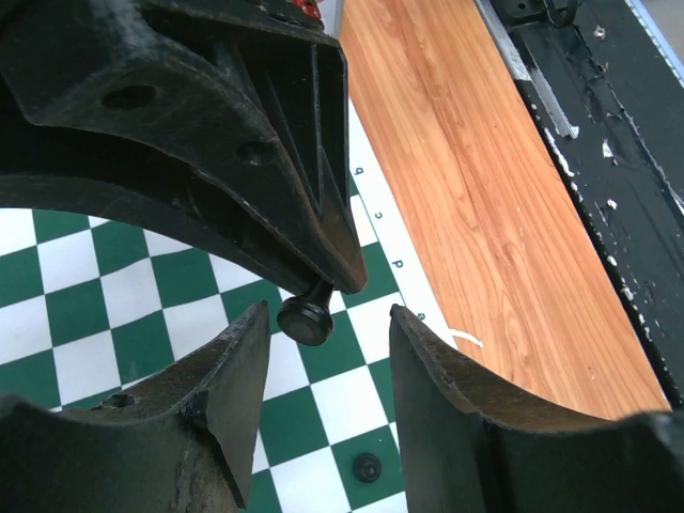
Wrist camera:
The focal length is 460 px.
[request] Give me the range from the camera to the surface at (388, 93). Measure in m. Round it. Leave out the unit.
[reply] 0.36
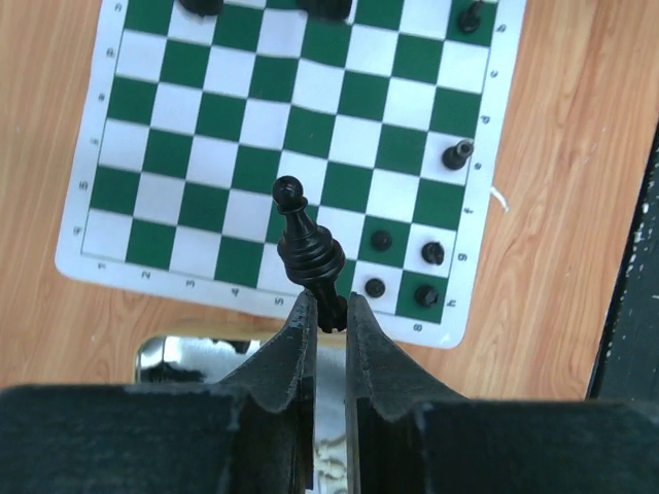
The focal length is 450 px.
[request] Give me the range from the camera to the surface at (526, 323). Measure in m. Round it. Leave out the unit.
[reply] 0.35
